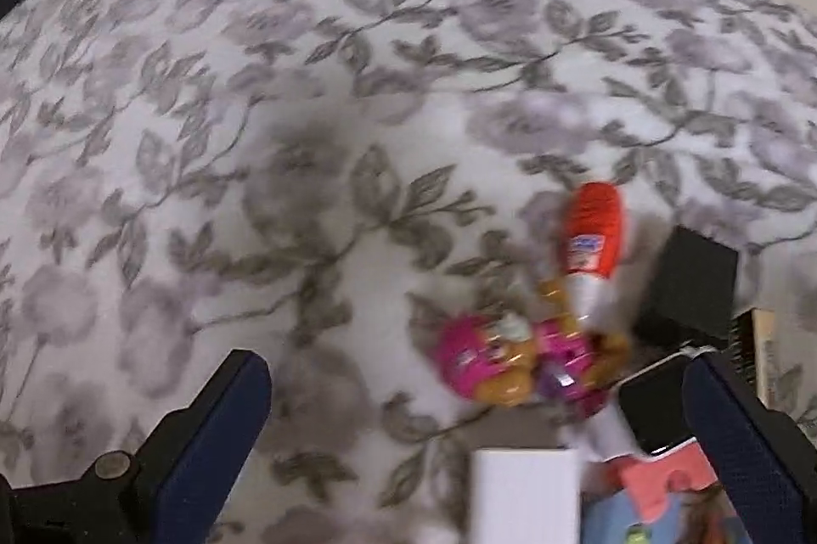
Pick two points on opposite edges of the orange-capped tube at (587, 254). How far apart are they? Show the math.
Physical span ≈ 2.6 cm
Opposite edges: (563, 250), (617, 259)
Span in the image = sqrt((617 - 563)^2 + (259 - 250)^2) = 55 px
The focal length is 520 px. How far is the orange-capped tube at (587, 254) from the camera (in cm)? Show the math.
Distance from the camera = focal length * physical span / span in the image = 520 * 2.6 / 55 = 24.6 cm
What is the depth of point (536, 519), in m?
0.17
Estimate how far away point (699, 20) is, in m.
0.36
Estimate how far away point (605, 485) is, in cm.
19.6
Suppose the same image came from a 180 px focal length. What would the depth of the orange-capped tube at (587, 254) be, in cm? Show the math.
Distance from the camera = focal length * physical span / span in the image = 180 * 2.6 / 55 = 8.5 cm
